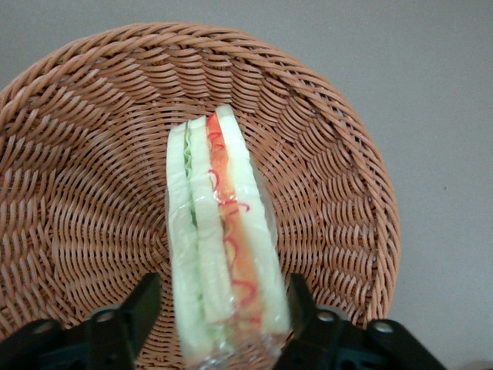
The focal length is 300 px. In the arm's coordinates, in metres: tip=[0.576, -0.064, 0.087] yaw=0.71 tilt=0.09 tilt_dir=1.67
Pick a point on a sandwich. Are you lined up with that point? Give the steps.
Sandwich: pixel (219, 240)
Going straight down, the gripper lands at: (226, 284)
Offset right in the picture ≈ -0.002 m
Offset up in the picture ≈ 0.032 m
Picture right, in the arm's axes = (cos(yaw), sin(yaw)) = (cos(0.71), sin(0.71)) = (0.758, 0.652)
Picture up, in the arm's axes = (-sin(yaw), cos(yaw)) = (-0.652, 0.758)
Move = offset right * picture right + offset up * picture up = -0.002 * (0.758, 0.652) + 0.032 * (-0.652, 0.758) = (-0.022, 0.023) m
Target = tip + move = (0.576, -0.064) + (-0.022, 0.023) = (0.554, -0.041) m
Length of the move = sqrt((-0.022)^2 + 0.023^2) = 0.032 m
Lined up (within 0.02 m)? 0.032 >= 0.02, so no
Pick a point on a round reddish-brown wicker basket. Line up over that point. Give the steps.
Round reddish-brown wicker basket: pixel (77, 169)
Going straight down, the gripper lands at: (226, 284)
Offset right in the picture ≈ -0.113 m
Offset up in the picture ≈ 0.062 m
Picture right, in the arm's axes = (cos(yaw), sin(yaw)) = (cos(0.71), sin(0.71)) = (0.758, 0.652)
Picture up, in the arm's axes = (-sin(yaw), cos(yaw)) = (-0.652, 0.758)
Move = offset right * picture right + offset up * picture up = -0.113 * (0.758, 0.652) + 0.062 * (-0.652, 0.758) = (-0.126, -0.027) m
Target = tip + move = (0.576, -0.064) + (-0.126, -0.027) = (0.450, -0.091) m
Length of the move = sqrt((-0.126)^2 + (-0.027)^2) = 0.129 m
Lined up before moving (within 0.02 m)? 0.129 >= 0.02, so no
